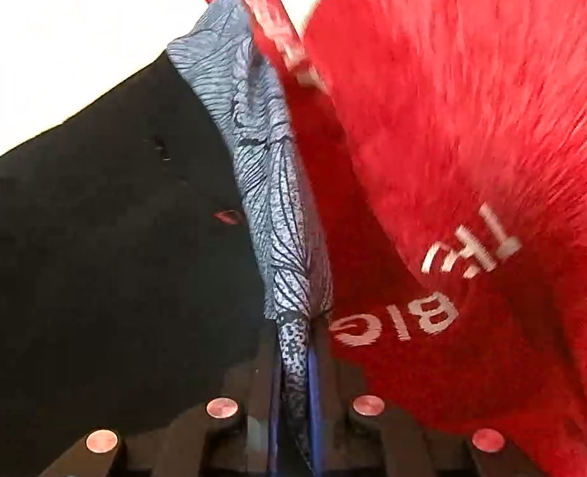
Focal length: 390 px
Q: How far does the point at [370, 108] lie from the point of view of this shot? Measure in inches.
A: Close to 9.5 in.
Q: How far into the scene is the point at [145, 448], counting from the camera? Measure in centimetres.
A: That's 6.6 cm.
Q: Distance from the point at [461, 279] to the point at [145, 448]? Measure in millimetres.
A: About 182 mm apart.
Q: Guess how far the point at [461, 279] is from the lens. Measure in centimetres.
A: Estimated at 20.0 cm.
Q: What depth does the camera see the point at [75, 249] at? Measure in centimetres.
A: I'd say 18.7 cm.
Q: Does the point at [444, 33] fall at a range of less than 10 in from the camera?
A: Yes
